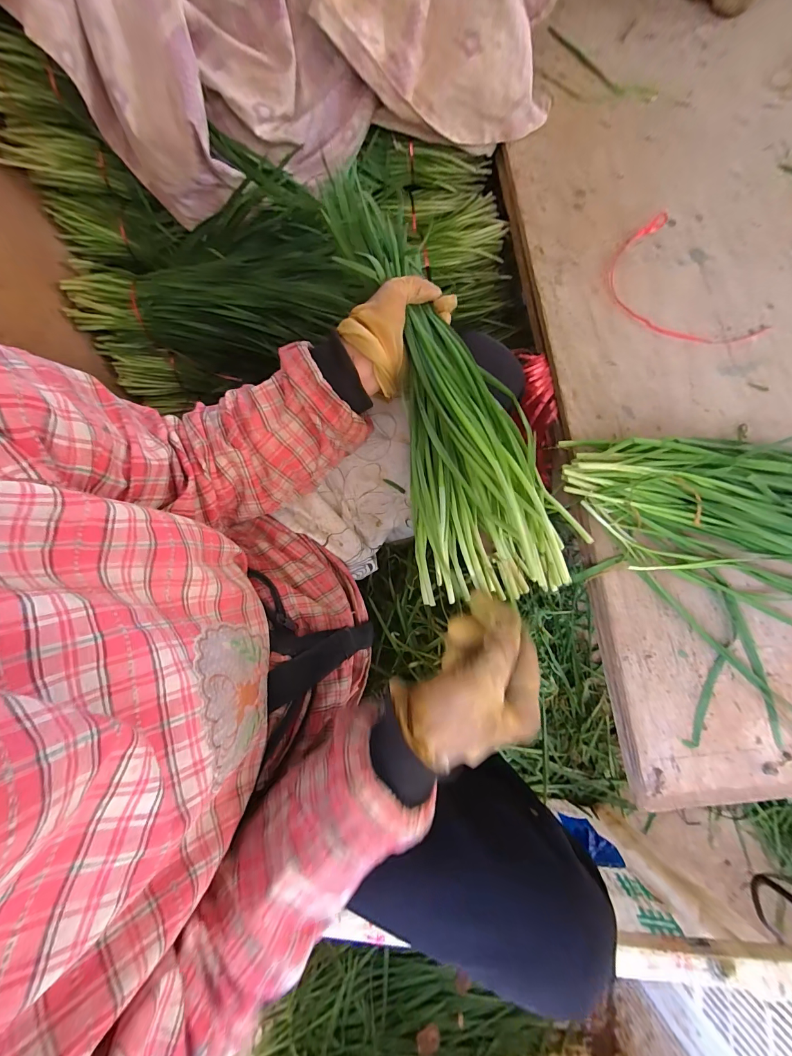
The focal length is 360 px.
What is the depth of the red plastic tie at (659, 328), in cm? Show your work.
Opposite edges: (637, 228), (741, 343)
Actual size ≈ 18.3 cm
Apparent size = √((741 - 637)² + (343 - 228)²) = 155 px
Depth = focal length × actual size / apparent size = 360 × 18.3 / 155 = 42.5 cm
